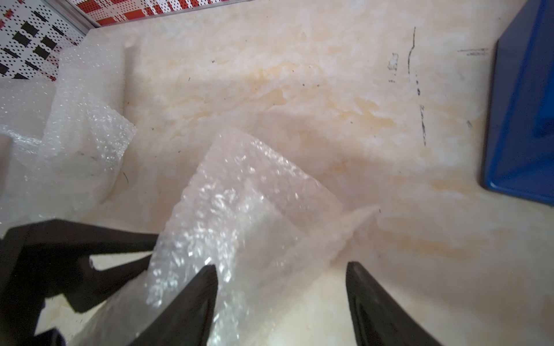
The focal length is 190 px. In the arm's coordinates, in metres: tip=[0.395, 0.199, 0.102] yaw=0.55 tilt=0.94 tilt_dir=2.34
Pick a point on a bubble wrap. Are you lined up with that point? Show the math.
Bubble wrap: pixel (66, 126)
Going straight down, the gripper lands at: (307, 276)
Error right in the image ≈ -0.312 m
Error up in the image ≈ 0.165 m
Image right, in the arm's axes = (cos(yaw), sin(yaw)) = (cos(0.55), sin(0.55)) = (0.853, 0.523)
Image up, in the arm's axes = (-sin(yaw), cos(yaw)) = (-0.523, 0.853)
Move = error right · image right + error up · image up = -0.312 · (0.853, 0.523) + 0.165 · (-0.523, 0.853) = (-0.352, -0.022) m
Target = tip + move = (0.395, 0.199) + (-0.352, -0.022) = (0.043, 0.177) m
Distance to move = √((-0.352)² + (-0.022)²) = 0.353 m
Lined up (within 0.02 m)? 0.353 ≥ 0.02, so no
